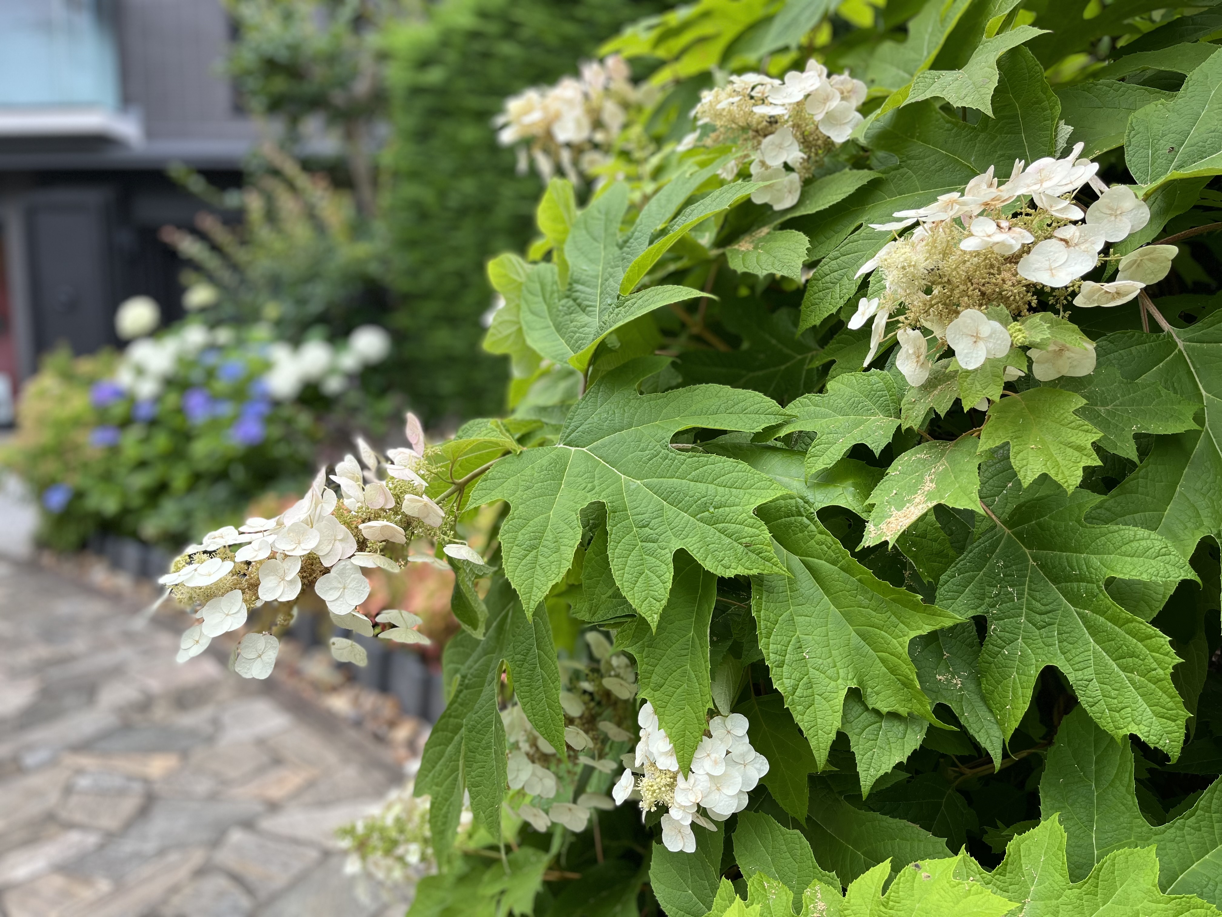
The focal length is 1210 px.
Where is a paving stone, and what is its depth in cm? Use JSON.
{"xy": [189, 821], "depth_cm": 199.7}
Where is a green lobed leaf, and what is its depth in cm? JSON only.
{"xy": [636, 488], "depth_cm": 65.6}
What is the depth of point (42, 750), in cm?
225.8
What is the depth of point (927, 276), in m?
0.612
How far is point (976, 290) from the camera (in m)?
0.609
